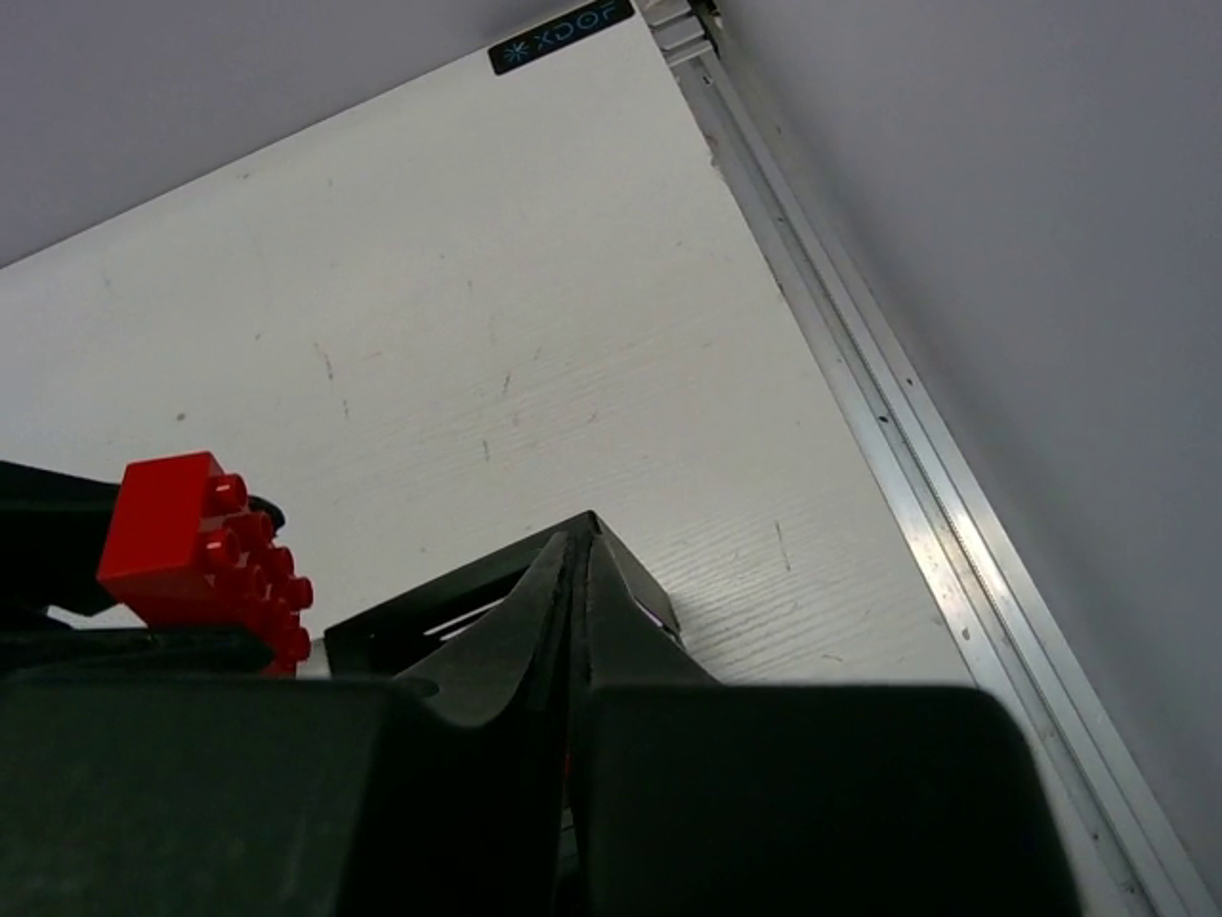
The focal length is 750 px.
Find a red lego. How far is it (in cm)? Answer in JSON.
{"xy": [188, 554], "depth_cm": 15.5}
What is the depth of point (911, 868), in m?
0.029
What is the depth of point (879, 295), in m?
0.430
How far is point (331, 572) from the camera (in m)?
0.425
